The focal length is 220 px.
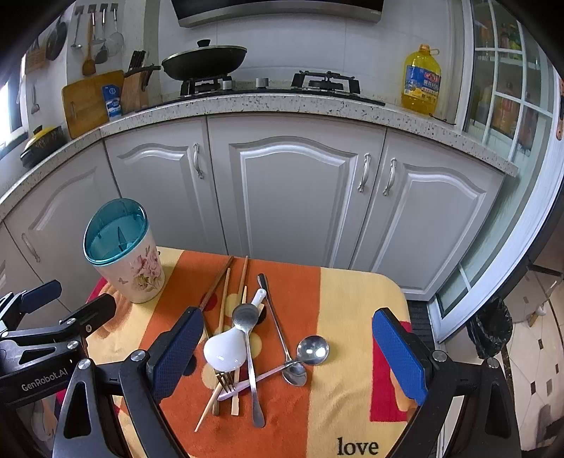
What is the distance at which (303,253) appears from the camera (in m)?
0.73

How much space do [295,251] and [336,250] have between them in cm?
13.9

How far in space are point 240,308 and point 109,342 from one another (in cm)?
24.1

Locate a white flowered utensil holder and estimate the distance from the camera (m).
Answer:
[140,271], 0.270 m

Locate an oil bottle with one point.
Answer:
[421, 79]

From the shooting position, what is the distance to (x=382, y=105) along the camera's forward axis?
40.8 cm

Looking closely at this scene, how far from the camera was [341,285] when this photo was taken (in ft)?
1.15

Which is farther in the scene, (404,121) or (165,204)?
(165,204)

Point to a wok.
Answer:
(204, 61)

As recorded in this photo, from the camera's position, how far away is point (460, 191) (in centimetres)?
46.3

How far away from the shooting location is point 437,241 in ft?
1.98

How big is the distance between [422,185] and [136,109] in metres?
1.22

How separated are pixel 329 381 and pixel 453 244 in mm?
674

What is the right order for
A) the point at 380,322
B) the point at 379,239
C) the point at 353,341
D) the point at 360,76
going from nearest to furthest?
the point at 380,322 < the point at 353,341 < the point at 379,239 < the point at 360,76

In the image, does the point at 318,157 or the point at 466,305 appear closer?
the point at 318,157

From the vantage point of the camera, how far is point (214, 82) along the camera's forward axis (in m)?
0.67

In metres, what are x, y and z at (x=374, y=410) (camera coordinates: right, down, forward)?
(0.115, 0.205, 0.202)

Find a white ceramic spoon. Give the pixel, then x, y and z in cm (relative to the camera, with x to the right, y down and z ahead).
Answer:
[225,348], at (-7.2, 12.1, 24.1)

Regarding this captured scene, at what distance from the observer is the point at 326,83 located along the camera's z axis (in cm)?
56.6

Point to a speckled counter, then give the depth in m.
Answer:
(267,104), 0.401 m

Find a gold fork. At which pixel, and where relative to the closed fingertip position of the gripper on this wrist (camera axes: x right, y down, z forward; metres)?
[225,380], offset (-0.072, 0.124, 0.096)

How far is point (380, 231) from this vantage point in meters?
0.62

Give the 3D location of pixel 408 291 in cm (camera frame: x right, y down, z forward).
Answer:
(52.5, 17.5, 79.9)
